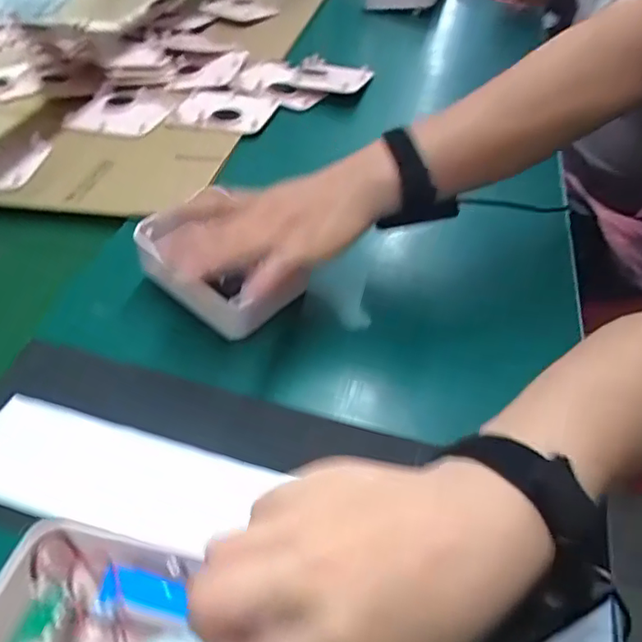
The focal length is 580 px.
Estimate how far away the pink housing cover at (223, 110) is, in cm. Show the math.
Edge pixels: (178, 104), (270, 118)
Actual size ≈ 12.2 cm
Size in the image = √((270 - 178)² + (118 - 104)²) = 93 px
Distance from the camera = focal length · actual size / size in the image = 580 · 12.2 / 93 = 76.1 cm
